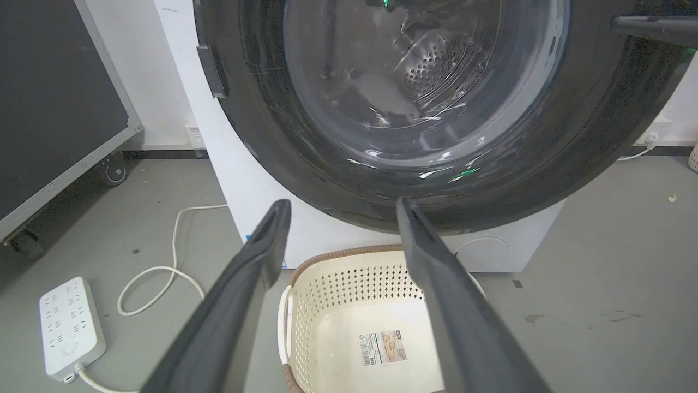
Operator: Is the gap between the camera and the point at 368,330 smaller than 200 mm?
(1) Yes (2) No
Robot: 2
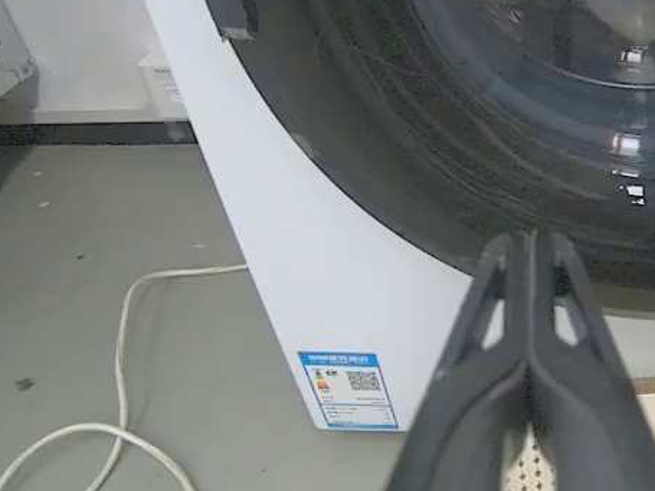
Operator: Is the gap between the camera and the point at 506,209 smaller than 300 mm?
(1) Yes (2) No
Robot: 2
